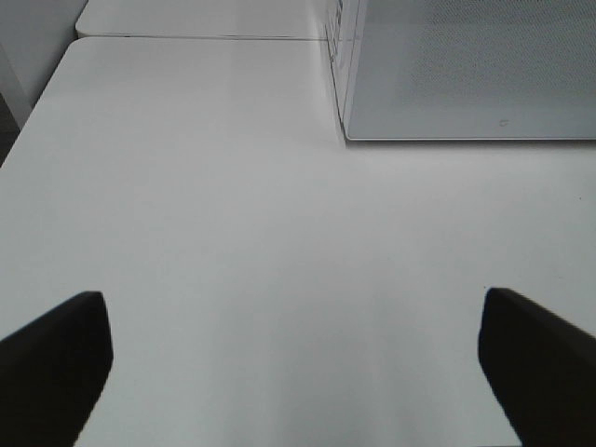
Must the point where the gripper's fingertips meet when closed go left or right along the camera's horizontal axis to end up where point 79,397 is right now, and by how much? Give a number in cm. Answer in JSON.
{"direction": "left", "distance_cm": 4.9}

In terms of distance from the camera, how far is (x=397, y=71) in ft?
1.443

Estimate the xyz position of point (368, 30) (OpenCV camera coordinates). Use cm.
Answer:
(6.5, -15.7, 42.0)

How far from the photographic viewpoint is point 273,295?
0.385 metres

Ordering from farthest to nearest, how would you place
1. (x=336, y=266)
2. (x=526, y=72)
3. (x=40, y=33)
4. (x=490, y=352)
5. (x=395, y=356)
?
(x=40, y=33) > (x=526, y=72) > (x=336, y=266) > (x=395, y=356) > (x=490, y=352)

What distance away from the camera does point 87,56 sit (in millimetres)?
630

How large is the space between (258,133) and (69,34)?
1.155ft

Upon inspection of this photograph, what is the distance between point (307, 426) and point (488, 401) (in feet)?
0.430

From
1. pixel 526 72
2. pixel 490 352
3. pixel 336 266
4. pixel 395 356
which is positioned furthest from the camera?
pixel 526 72

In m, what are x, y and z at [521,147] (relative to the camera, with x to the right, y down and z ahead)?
(0.253, -0.062, 0.520)

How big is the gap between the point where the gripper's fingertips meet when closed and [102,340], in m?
0.048

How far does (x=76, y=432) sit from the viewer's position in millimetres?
105

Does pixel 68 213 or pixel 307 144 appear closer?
pixel 68 213

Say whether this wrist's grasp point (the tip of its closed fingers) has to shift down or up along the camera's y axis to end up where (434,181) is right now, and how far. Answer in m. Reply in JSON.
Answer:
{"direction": "up", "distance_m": 0.055}

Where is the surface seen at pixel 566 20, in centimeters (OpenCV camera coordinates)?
(24.1, -16.3, 41.4)

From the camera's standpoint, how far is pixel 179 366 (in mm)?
341

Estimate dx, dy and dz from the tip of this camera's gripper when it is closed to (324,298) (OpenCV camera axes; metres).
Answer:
(0.024, 0.048, 0.263)

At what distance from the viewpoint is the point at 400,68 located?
440 mm

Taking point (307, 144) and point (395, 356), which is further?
point (307, 144)

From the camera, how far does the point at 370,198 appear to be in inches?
18.31

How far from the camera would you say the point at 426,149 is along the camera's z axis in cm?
51.4

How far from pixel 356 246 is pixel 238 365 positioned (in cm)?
15.0

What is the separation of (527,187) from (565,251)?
8.2 centimetres

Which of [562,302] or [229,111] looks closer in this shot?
[562,302]

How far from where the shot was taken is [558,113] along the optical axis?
491 millimetres

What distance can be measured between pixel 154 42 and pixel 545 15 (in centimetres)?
49.3

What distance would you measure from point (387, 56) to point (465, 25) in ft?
0.232
